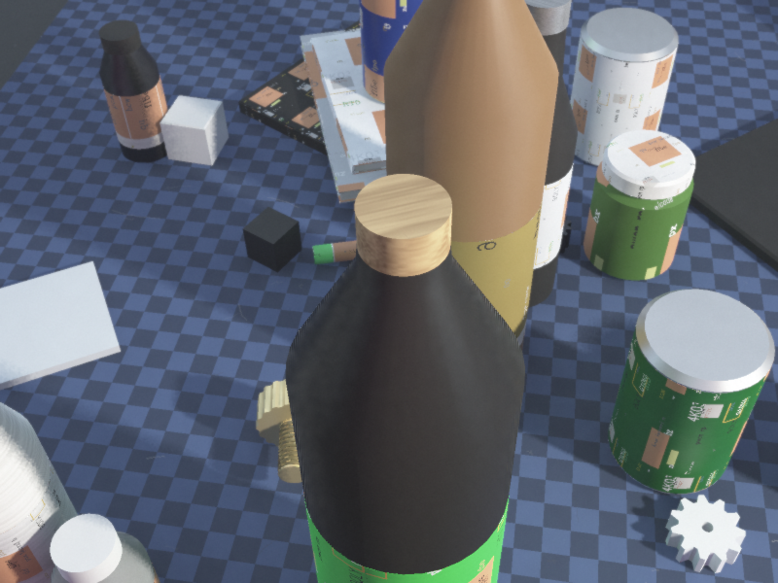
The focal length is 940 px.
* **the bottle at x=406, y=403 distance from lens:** 308mm
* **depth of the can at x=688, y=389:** 495mm
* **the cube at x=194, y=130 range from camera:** 767mm
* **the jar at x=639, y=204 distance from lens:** 635mm
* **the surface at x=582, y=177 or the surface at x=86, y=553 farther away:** the surface at x=582, y=177
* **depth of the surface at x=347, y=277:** 311mm
